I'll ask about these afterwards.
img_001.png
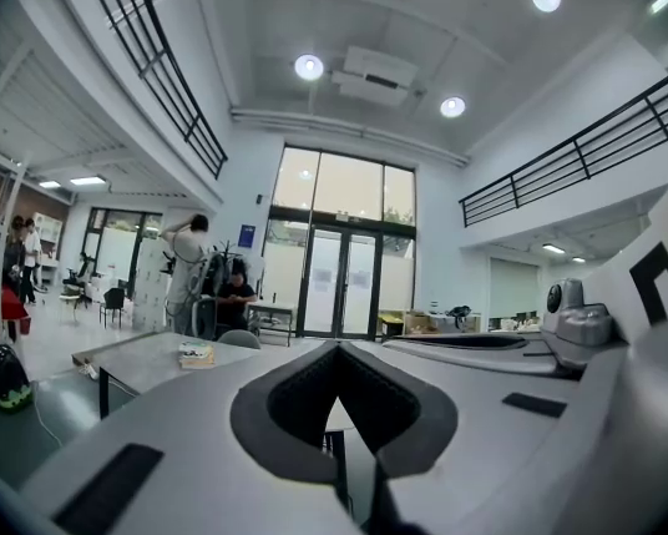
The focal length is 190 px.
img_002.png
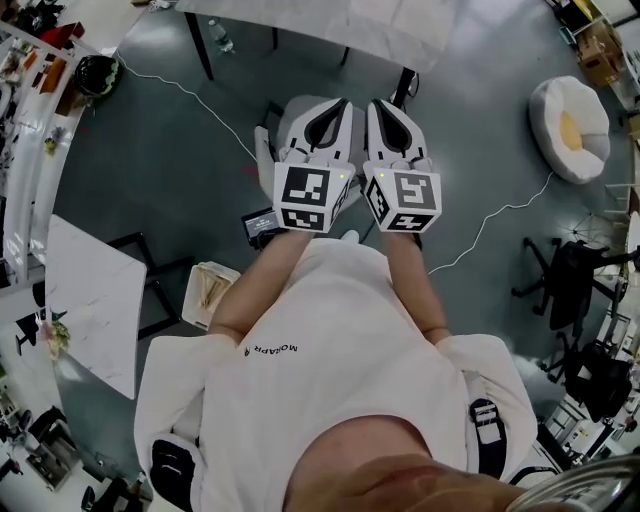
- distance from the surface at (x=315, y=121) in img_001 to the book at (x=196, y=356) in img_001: 4.48 meters
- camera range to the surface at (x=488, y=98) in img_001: 2.39 meters
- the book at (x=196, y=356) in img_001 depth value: 0.75 meters
